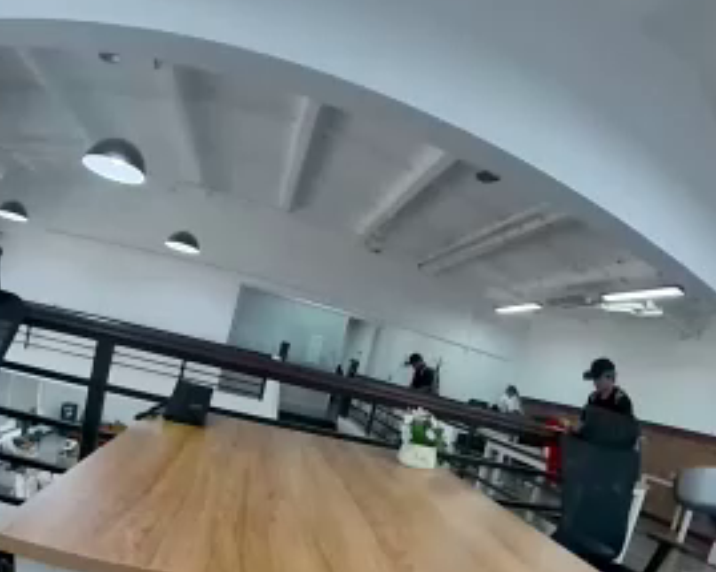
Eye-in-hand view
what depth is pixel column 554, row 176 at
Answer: roughly 190.2 centimeters
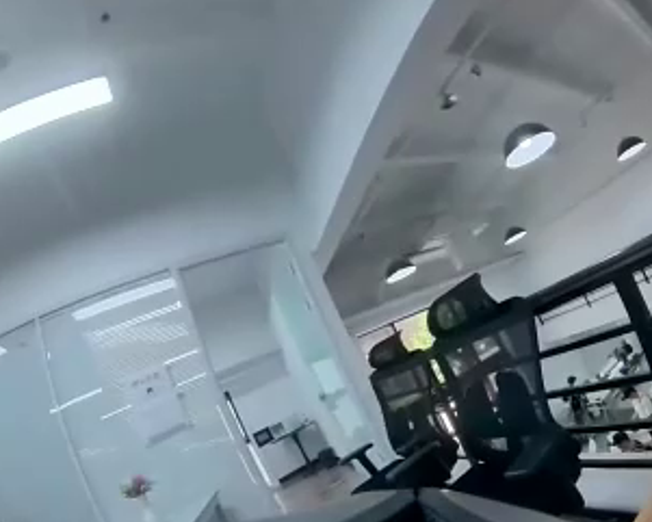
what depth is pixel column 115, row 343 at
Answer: roughly 230.2 centimeters
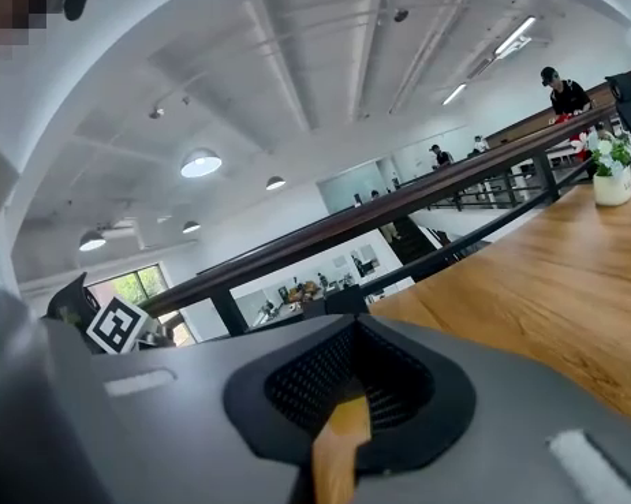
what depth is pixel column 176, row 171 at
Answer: roughly 443.5 centimeters
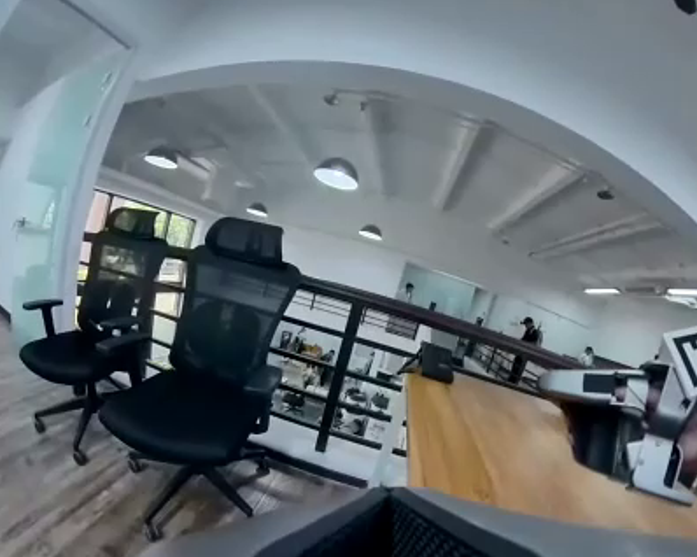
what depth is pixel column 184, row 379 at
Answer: roughly 103.4 centimeters
